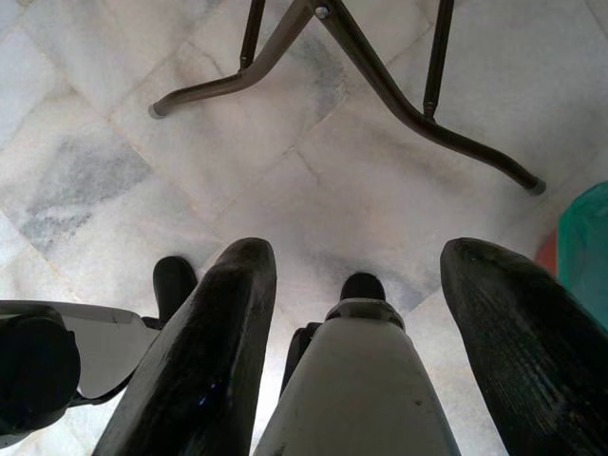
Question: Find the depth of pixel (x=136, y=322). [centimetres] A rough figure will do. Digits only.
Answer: 41

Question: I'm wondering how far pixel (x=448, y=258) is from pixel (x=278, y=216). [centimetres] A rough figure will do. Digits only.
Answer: 54

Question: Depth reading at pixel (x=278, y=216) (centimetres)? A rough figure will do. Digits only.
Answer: 63

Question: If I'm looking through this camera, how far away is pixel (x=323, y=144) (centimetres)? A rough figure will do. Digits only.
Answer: 63

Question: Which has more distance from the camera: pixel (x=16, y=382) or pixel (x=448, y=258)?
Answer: pixel (x=16, y=382)

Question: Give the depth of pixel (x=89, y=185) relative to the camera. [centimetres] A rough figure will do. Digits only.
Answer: 67

